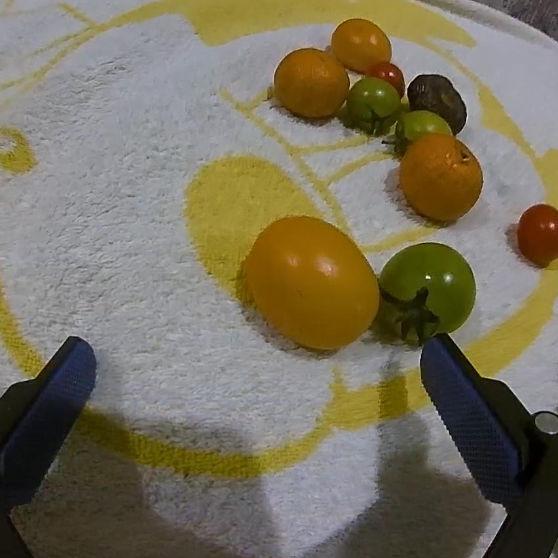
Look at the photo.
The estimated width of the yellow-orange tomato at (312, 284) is 0.033 m.
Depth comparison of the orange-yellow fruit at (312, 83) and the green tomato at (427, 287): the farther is the orange-yellow fruit.
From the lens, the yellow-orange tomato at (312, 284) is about 0.107 m away.
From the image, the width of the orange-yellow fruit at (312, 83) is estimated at 0.037 m.
